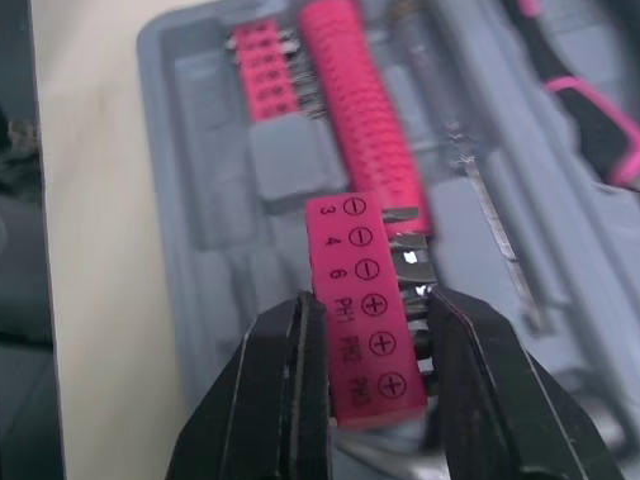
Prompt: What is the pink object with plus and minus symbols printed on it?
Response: A screwdriver bit holder

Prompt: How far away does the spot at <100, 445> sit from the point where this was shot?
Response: Close to 16.2 cm.

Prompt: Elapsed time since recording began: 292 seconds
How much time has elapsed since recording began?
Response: 292 seconds

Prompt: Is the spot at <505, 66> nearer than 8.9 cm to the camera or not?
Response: No

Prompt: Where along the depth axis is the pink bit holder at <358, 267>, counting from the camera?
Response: Depth: 10.2 cm.

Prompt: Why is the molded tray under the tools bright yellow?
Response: The molded tray isn't yellow; it is grey.

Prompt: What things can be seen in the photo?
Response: Screwdriver bits in holders, hand tools, a molded tray, gripper fingers

